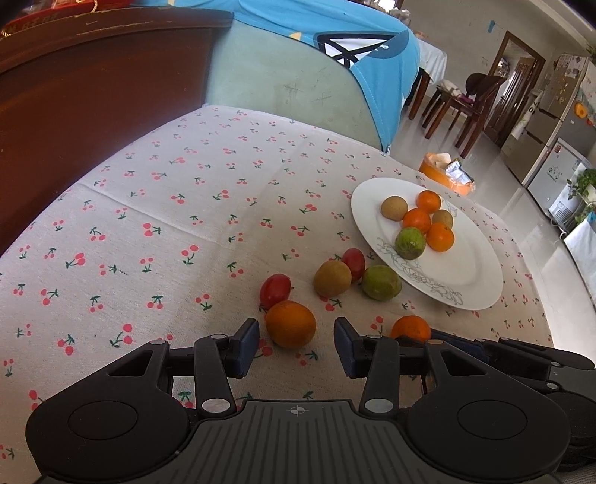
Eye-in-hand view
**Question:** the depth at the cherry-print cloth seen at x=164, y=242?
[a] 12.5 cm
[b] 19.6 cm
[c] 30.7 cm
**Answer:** b

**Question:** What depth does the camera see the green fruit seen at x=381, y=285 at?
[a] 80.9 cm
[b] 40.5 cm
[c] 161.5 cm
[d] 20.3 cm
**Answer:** d

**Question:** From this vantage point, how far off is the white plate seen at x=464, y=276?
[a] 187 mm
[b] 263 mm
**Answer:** b

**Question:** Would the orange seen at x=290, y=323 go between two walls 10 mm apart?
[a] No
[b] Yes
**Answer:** a

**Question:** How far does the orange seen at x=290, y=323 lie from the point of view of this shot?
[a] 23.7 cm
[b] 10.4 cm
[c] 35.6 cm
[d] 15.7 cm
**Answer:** d

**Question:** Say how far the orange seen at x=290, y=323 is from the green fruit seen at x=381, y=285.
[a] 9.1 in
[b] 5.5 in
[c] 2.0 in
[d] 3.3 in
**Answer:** d

